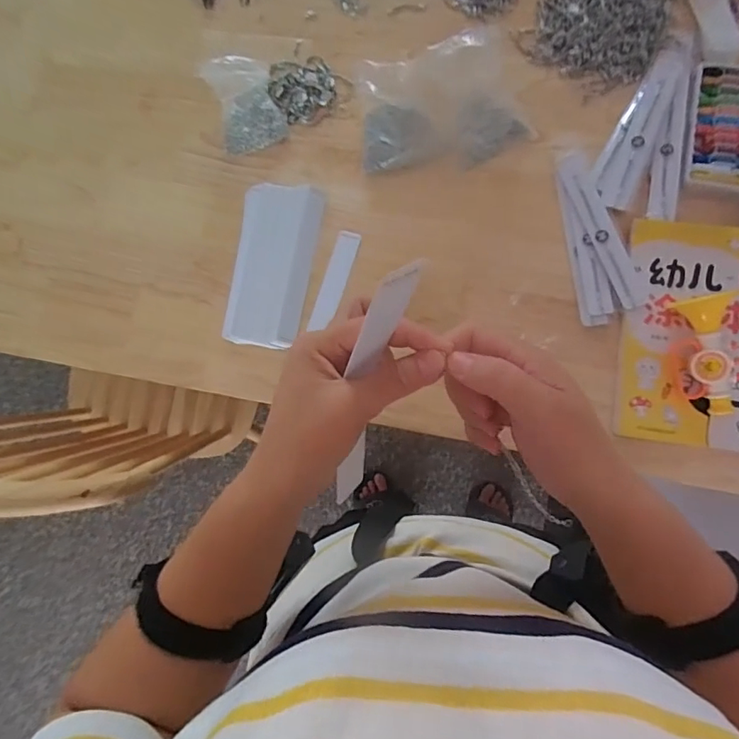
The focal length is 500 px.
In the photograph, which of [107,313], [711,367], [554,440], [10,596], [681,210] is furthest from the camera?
[10,596]

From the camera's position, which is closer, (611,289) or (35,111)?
(611,289)

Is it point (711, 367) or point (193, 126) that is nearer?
point (711, 367)

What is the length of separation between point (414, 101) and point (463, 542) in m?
0.521

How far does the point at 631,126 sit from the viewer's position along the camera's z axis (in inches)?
24.43

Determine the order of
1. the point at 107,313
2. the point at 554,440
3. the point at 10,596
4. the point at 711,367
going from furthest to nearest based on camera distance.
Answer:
the point at 10,596, the point at 107,313, the point at 711,367, the point at 554,440

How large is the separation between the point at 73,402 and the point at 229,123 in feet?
2.062

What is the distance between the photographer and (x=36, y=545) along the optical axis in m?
1.346

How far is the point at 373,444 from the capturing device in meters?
1.253

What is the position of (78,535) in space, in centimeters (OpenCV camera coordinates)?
(-76.1, 43.5, 130.2)

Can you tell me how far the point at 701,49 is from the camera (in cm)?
62.6

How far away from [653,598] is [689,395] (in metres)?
0.358

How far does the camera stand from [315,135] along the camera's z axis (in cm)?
66.1

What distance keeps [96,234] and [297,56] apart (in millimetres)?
364

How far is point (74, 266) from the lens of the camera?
672 millimetres

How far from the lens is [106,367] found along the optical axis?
0.648 metres

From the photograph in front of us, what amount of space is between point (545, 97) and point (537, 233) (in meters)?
0.190

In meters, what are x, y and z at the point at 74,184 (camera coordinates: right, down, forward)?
(-0.399, -0.251, 0.674)

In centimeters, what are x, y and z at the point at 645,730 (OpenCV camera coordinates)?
(10.8, 14.1, 19.5)

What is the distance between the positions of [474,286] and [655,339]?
0.706 ft

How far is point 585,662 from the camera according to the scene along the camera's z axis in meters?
0.221

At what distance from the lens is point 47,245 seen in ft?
2.219

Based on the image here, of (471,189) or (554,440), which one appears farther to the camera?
(471,189)
